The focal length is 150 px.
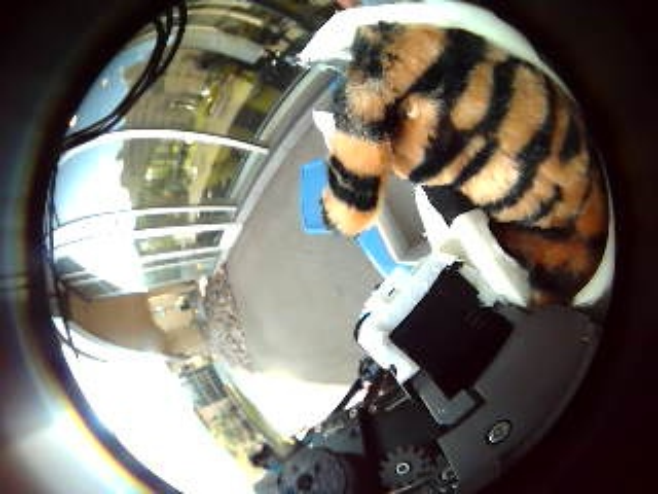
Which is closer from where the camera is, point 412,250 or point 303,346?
point 412,250

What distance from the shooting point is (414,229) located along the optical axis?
357mm

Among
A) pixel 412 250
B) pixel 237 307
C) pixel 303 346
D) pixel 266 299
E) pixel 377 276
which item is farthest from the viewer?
pixel 237 307

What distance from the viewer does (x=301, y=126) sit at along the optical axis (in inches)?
52.52

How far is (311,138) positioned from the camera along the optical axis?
1420 mm

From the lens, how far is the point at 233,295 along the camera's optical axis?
348.5 cm

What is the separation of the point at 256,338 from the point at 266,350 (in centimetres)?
40.1

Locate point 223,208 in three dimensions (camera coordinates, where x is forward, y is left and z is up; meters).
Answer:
(2.013, 1.544, 0.508)

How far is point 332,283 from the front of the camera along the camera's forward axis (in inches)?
60.39

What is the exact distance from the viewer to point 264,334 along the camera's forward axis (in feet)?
8.98

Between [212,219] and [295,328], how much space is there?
7.045 ft

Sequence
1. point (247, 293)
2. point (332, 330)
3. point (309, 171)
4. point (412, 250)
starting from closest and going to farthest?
point (412, 250)
point (309, 171)
point (332, 330)
point (247, 293)

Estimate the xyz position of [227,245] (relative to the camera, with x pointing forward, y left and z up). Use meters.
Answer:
(2.891, 2.077, -0.058)

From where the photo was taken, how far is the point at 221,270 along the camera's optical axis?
3.52 m

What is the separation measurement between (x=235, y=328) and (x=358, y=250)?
4286 millimetres

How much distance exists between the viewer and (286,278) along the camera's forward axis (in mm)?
1972

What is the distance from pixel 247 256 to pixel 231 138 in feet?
6.36

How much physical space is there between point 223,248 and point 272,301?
1666 millimetres

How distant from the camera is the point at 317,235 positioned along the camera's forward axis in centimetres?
156.0

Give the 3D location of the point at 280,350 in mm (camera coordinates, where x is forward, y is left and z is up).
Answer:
(2456, 864, -1995)

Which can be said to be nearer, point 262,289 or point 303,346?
point 303,346

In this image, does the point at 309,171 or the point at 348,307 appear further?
the point at 348,307

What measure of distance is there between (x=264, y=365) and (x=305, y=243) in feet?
12.46
